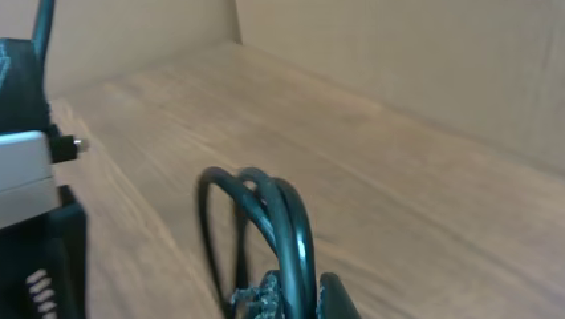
The estimated depth of pixel column 299, row 57 from the camera is 82 centimetres.
The distance between the camera and pixel column 78, row 297 comes out to 20 centimetres.
Pixel column 415, row 44 has a depth from the camera of 58 centimetres.
Measured point to point, pixel column 299, row 57 and pixel column 442, row 226 are 49 centimetres apart.
From pixel column 504, row 185 to pixel column 78, row 297 it is 44 centimetres.
Seen from the camera, pixel column 442, row 226 lies at a depth of 44 centimetres.
The range from the camera to pixel column 494, row 31 is 48 centimetres.
The distance from pixel column 215, row 12 to pixel column 415, row 44 is 58 centimetres.
